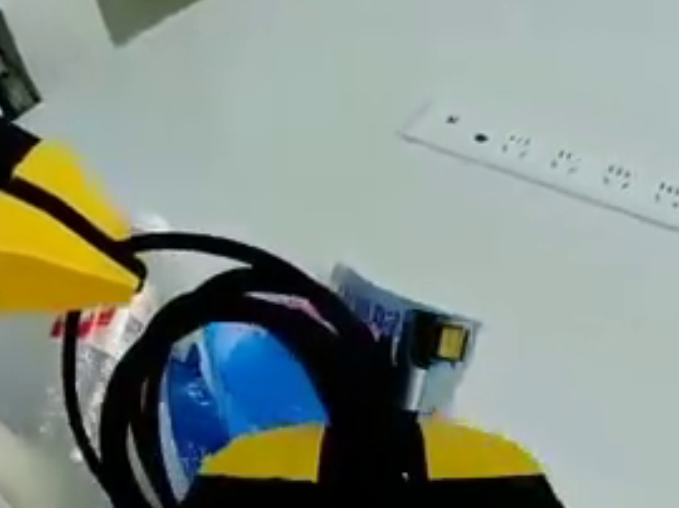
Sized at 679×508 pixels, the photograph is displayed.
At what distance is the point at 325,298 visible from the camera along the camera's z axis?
141 millimetres

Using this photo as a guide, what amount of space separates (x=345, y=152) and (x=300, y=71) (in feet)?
0.494

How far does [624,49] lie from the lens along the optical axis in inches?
18.49

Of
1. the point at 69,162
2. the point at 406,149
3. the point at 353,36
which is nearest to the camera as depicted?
the point at 69,162

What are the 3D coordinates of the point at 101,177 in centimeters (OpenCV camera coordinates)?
(-21.8, -6.5, 44.7)

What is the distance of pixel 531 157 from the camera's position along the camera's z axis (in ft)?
1.254

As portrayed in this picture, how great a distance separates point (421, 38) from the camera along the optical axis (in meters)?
0.529

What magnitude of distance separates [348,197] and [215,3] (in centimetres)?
48.1

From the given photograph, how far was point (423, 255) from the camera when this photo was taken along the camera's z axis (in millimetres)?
338

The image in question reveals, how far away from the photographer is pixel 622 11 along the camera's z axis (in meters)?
0.527

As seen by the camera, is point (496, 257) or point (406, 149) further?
point (406, 149)

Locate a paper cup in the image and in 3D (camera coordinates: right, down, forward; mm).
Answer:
[11,476], at (-172, 124, 224)

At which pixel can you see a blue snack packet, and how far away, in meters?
[245, 370], 0.272 meters

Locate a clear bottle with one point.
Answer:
(91, 343)

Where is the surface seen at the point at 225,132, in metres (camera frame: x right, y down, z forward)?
(-0.104, -0.109, 0.464)

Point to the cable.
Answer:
(114, 408)

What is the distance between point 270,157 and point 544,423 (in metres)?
0.294

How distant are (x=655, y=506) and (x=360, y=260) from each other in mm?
232

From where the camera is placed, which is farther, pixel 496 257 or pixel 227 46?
pixel 227 46

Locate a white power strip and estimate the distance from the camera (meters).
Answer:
(584, 169), 0.366 meters

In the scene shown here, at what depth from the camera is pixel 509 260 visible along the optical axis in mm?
324

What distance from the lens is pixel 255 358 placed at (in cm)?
27.7
